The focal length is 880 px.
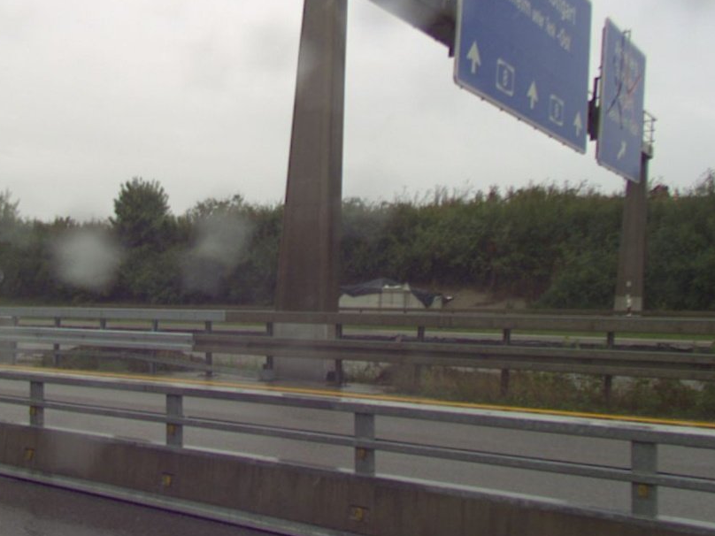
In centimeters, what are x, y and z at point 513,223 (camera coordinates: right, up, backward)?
(652, 187, -4069)

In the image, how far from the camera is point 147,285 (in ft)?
158

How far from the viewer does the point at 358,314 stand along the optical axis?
13878 millimetres

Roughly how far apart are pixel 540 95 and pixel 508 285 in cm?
1819

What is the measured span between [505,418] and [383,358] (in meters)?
2.99

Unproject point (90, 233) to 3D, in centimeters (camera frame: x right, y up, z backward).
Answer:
(-1695, 217, -5452)

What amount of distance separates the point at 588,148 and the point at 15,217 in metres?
44.0

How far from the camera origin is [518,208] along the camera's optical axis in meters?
41.2

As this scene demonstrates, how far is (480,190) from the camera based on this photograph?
161 feet

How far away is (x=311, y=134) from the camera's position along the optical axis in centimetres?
1560

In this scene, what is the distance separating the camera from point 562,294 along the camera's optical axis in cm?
3763

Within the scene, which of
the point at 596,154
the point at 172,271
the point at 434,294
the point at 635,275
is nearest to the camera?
the point at 596,154

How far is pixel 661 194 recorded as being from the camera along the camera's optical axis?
43117 millimetres

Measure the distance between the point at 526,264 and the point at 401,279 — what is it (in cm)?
585

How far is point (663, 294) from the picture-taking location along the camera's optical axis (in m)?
36.3

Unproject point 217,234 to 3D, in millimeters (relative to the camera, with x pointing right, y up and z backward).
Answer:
(-7669, 1751, -47803)

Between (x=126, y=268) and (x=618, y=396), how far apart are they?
41055mm

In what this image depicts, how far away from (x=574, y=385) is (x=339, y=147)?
18.3 feet

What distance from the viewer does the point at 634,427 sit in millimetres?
10218

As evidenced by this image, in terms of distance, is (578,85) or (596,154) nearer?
(578,85)

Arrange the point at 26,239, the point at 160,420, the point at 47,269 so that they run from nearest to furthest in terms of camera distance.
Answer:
the point at 160,420, the point at 47,269, the point at 26,239

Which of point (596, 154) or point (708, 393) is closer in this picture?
point (708, 393)
